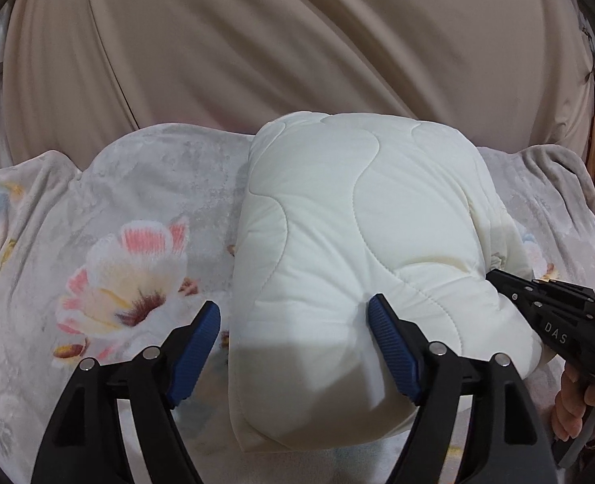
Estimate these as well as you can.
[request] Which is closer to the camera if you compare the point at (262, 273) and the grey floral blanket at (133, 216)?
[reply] The point at (262, 273)
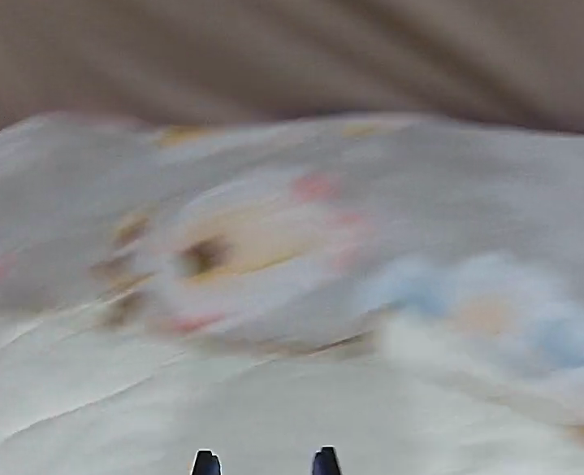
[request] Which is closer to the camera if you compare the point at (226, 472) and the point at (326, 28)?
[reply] The point at (226, 472)
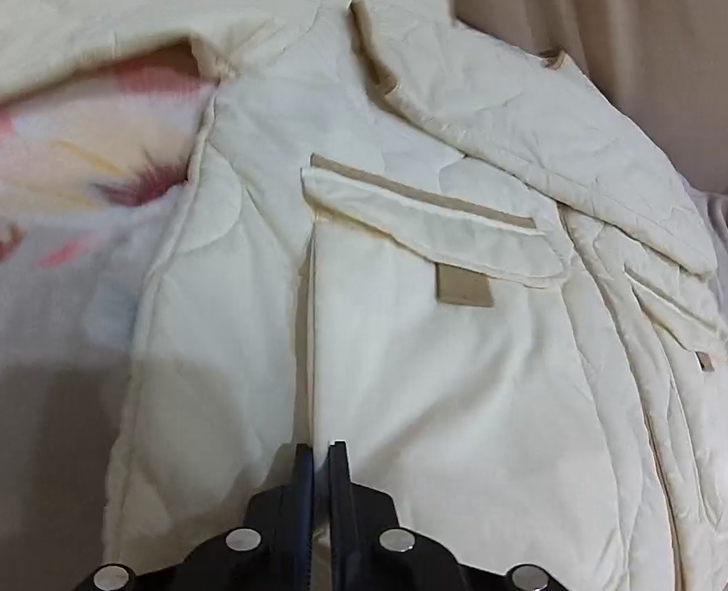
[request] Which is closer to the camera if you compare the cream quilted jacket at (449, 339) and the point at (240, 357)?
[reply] The point at (240, 357)
